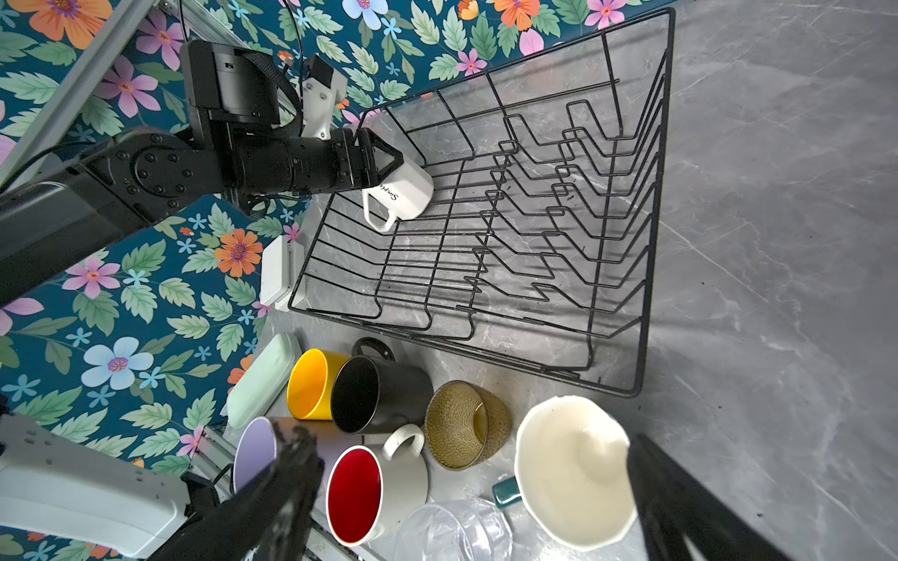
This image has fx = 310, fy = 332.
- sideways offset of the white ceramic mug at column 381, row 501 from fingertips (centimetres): 8.4 left
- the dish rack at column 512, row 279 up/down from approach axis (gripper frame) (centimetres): 10.5 down
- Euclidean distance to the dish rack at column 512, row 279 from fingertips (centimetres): 32.1
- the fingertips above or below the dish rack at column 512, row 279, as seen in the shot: below
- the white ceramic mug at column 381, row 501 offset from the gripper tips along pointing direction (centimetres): 11.9
